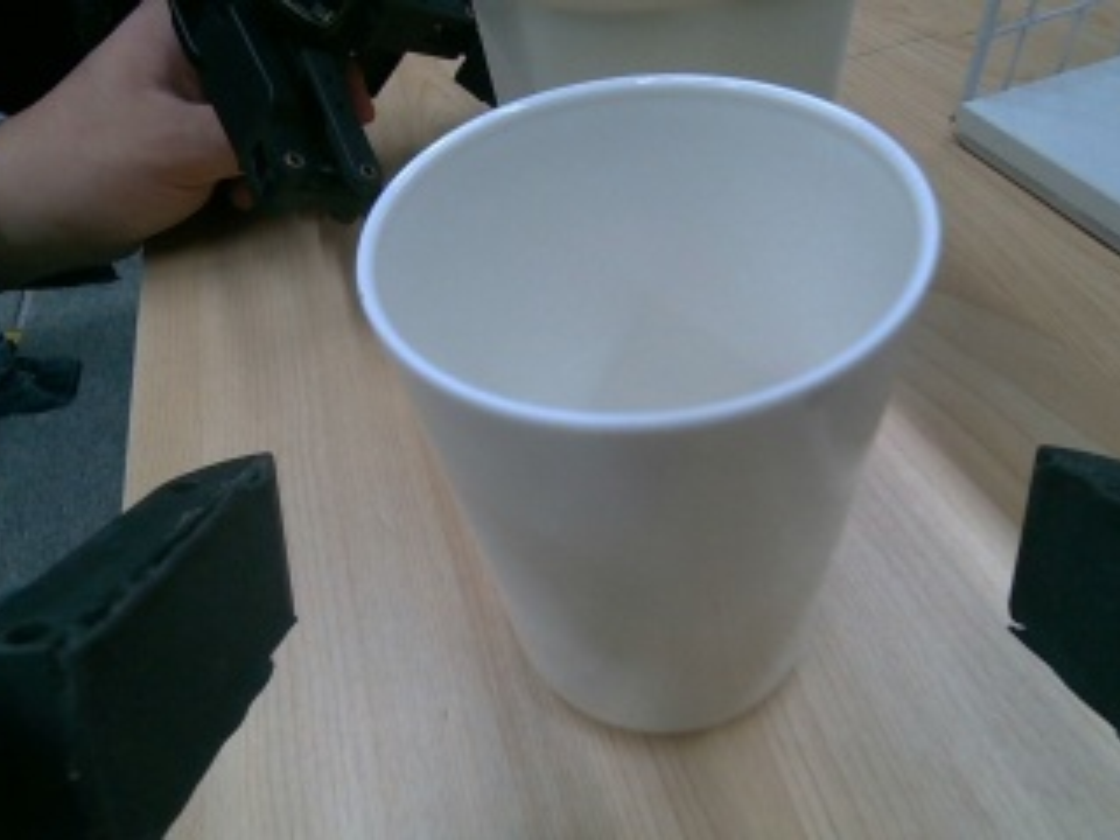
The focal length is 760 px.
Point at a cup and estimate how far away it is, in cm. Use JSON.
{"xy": [649, 250], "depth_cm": 14.4}
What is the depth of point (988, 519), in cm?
17.7
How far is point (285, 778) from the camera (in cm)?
15.6
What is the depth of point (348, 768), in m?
0.156
